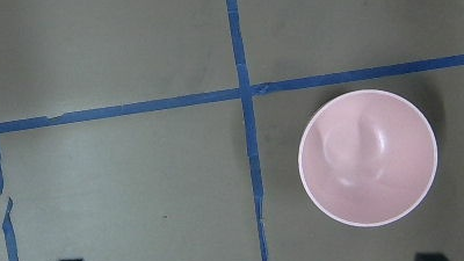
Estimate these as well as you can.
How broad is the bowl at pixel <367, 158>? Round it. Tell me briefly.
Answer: Edge to edge, the bowl at pixel <367, 158> spans 12 cm.
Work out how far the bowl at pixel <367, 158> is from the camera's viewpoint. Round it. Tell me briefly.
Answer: The camera sees the bowl at pixel <367, 158> at a depth of 51 cm.
